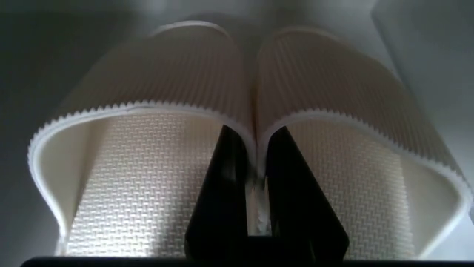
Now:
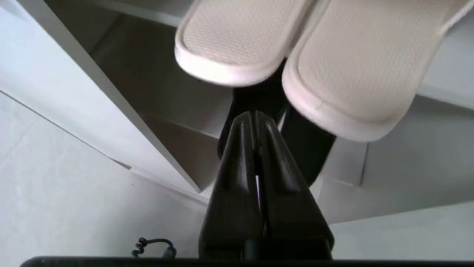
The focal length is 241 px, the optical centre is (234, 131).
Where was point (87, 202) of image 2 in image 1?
out of view
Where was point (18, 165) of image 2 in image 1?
out of view
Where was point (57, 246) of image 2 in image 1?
out of view
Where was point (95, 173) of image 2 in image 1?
out of view
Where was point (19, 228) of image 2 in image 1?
out of view
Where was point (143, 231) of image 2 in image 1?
out of view
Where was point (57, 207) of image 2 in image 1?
out of view
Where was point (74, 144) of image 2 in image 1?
out of view
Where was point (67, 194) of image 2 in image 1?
out of view
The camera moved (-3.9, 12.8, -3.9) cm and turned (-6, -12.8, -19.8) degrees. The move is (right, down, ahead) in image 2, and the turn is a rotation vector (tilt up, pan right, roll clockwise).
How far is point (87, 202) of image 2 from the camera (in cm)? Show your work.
Same point in image 1: out of view, so can't triangulate
Depth by eye ≈ 77.7 cm
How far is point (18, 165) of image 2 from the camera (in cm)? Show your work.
Same point in image 1: out of view, so can't triangulate
Depth by eye ≈ 85.5 cm
